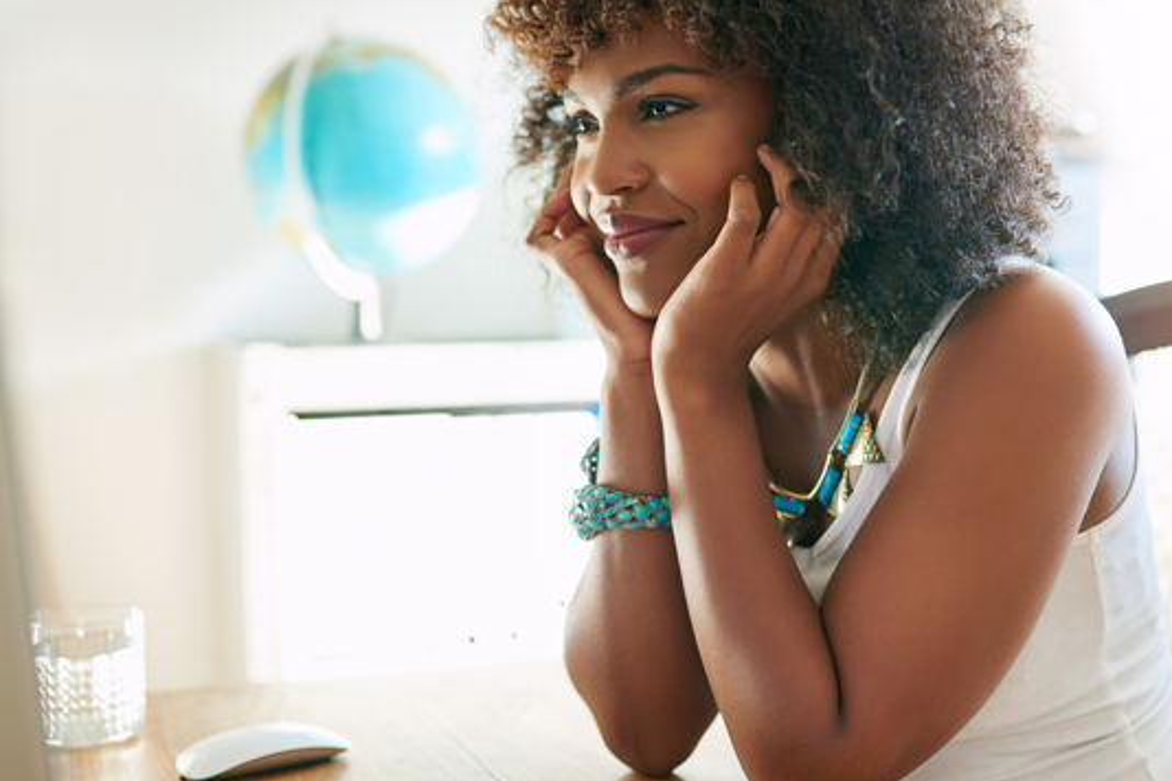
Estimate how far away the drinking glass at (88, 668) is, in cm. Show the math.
Endpoints: (88, 606), (88, 746)
True size ≈ 10.1 cm
Size in pixels = 746 - 606 = 140 px
Focal length ≈ 1310 px
Depth = focal length · true size / size in pixels = 1310 · 10.1 / 140 = 94.5 cm
